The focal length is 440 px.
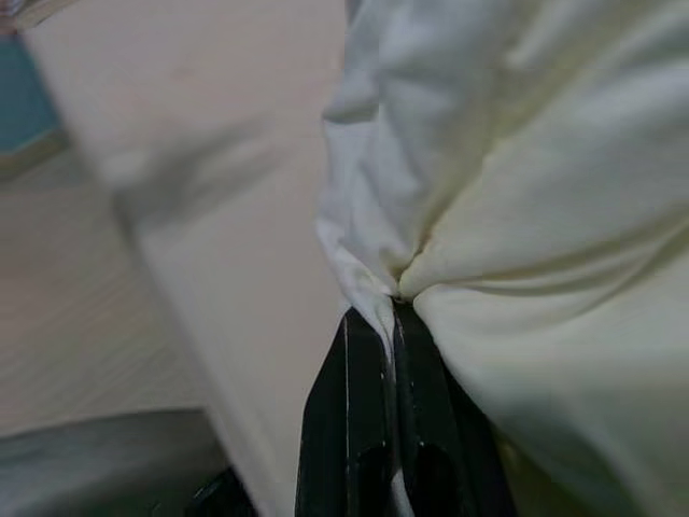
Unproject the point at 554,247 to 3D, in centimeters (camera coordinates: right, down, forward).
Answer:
(3.5, -0.1, 7.2)

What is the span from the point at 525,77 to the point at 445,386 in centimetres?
5.3

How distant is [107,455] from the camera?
0.283 m

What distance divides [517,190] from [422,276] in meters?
0.026

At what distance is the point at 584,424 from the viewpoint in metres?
0.065

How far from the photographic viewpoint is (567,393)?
2.59 inches

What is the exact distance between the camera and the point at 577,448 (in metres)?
0.066

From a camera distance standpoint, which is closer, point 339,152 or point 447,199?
point 447,199

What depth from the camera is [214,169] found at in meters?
0.372

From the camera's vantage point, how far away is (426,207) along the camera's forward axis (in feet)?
0.293

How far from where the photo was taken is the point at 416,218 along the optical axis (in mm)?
91

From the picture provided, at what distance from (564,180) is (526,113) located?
0.047 feet

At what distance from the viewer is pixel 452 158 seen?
0.272 feet

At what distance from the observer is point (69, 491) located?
25.8cm

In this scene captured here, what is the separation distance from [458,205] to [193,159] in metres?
0.347

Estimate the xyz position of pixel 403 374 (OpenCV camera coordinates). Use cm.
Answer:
(1.0, 2.0, 7.3)

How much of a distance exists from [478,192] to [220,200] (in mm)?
291

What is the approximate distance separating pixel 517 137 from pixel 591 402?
45 millimetres

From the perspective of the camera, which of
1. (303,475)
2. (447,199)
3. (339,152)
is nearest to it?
(303,475)

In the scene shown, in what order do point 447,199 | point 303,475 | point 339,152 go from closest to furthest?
point 303,475, point 447,199, point 339,152

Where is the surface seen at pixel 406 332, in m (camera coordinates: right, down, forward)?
(0.012, 0.014, 0.080)

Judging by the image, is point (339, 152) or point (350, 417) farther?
point (339, 152)

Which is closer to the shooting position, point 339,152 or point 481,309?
point 481,309
